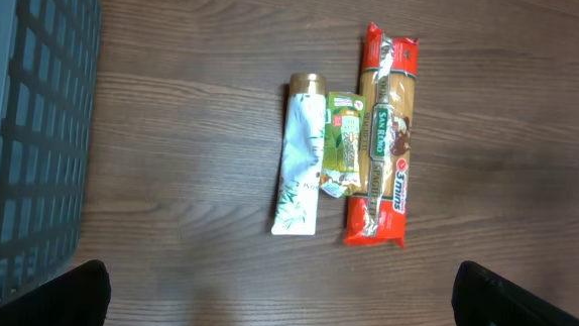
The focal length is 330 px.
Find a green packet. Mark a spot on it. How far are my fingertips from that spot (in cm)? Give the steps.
Where the fingertips would meet: at (272, 279), depth: about 9.5 cm
Green packet: at (340, 184), depth: about 42.8 cm
Forward = object depth - fingertip depth = 42.8 - 9.5 = 33.3 cm
Right of the fingertips: about 8.5 cm
Down from the fingertips: about -0.6 cm
Total distance = sqrt(forward^2 + right^2 + down^2) = sqrt(33.3^2 + 8.5^2 + (-0.6)^2) = 34.4 cm
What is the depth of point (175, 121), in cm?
43.0
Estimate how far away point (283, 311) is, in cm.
44.1
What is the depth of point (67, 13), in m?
0.262
